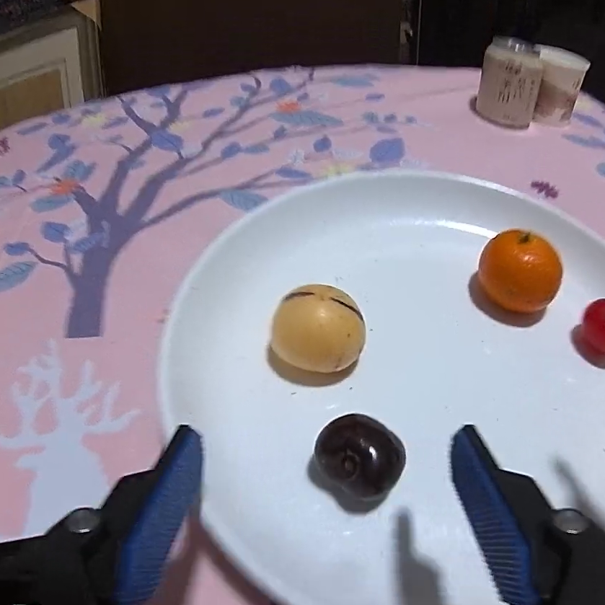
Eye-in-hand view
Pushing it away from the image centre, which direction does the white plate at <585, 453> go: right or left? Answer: right
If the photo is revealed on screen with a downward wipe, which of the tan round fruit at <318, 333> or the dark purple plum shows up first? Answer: the tan round fruit
